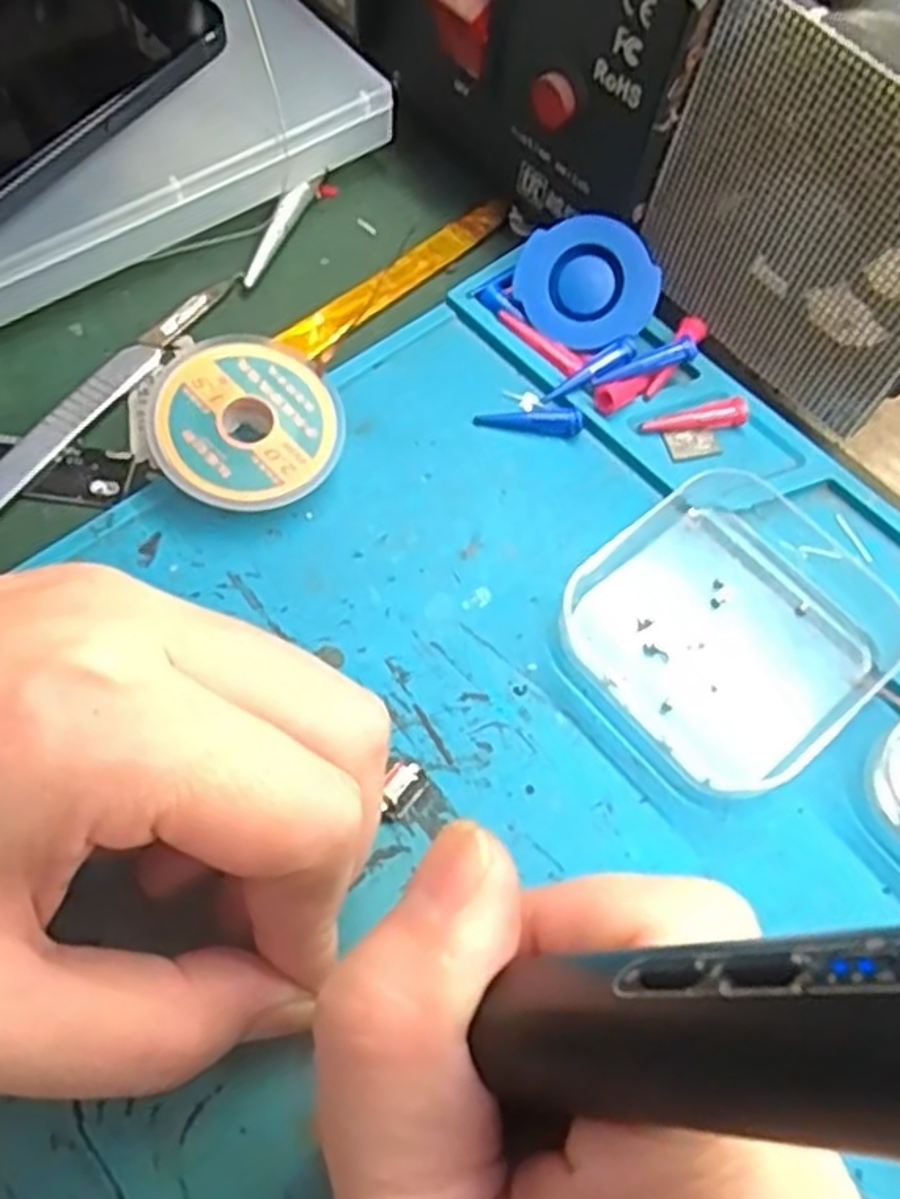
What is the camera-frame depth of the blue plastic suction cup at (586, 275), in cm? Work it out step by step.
Opposite edges: (512, 282), (661, 282)
True size parallel to the image plane ≈ 4.0 cm
Size in pixels = 661 − 512 = 149 px
Focal length ≈ 940 px
Distance from the camera = focal length × true size / size in pixels = 940 × 4.0 / 149 = 25.2 cm
